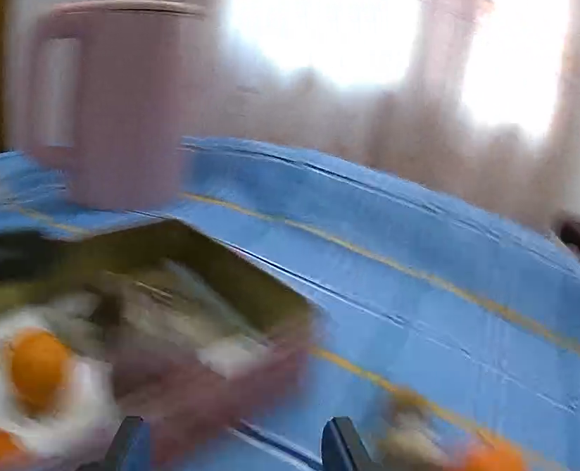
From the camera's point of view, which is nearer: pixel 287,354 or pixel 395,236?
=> Pixel 287,354, I think.
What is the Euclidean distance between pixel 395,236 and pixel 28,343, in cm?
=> They're about 33.2 centimeters apart.
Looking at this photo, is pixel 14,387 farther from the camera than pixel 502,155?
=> nope
